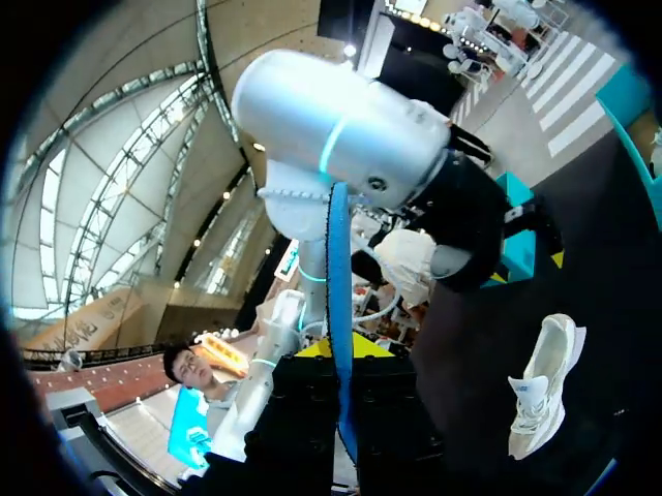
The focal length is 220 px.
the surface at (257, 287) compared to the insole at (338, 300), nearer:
the insole at (338, 300)
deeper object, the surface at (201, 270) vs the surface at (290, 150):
the surface at (201, 270)
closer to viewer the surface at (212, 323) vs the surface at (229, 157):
the surface at (229, 157)
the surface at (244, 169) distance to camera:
5.94 m
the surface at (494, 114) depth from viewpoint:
2.35 m
